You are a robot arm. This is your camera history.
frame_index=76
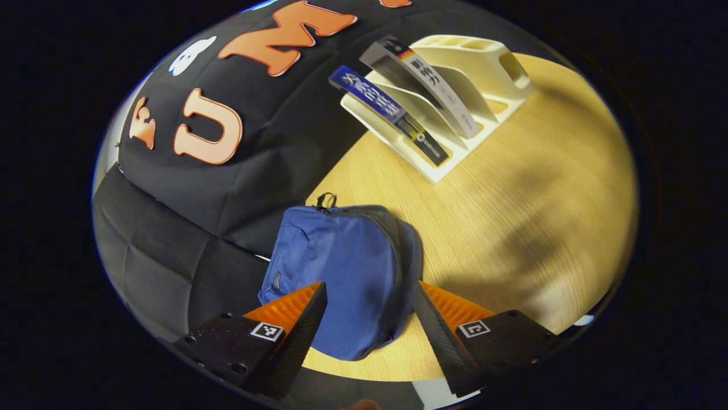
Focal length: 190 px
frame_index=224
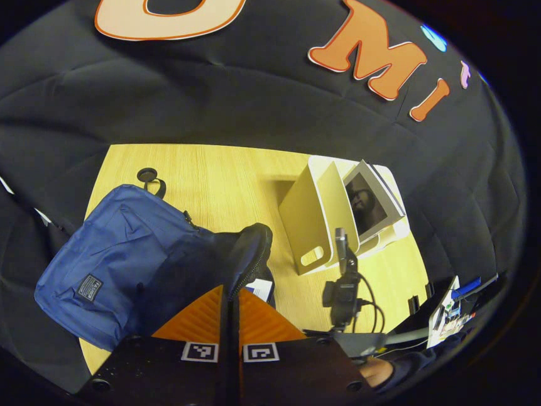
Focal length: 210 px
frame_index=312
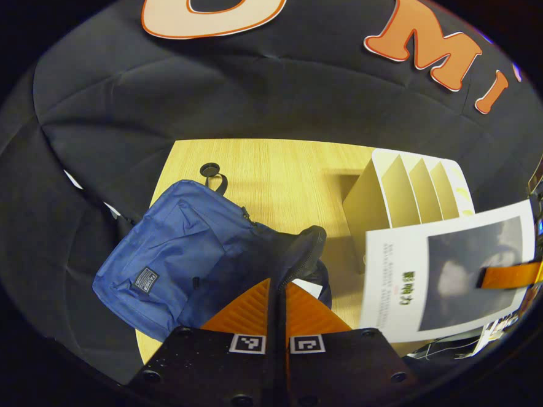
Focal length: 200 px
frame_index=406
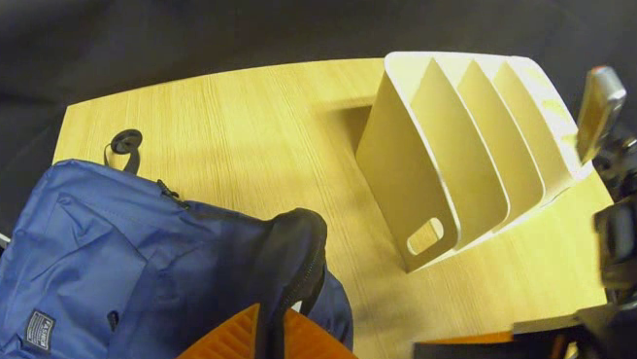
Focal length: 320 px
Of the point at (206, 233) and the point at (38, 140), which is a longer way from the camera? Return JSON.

{"value": "point at (38, 140)"}

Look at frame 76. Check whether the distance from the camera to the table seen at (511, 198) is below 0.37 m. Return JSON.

{"value": true}

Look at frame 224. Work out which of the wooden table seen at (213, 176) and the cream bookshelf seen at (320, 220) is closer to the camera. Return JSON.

{"value": "cream bookshelf"}

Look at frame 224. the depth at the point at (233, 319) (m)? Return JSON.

{"value_m": 0.091}

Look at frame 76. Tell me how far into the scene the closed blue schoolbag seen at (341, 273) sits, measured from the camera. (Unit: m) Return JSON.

{"value_m": 0.251}

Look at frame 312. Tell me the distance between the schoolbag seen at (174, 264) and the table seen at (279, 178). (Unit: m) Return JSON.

{"value_m": 0.366}

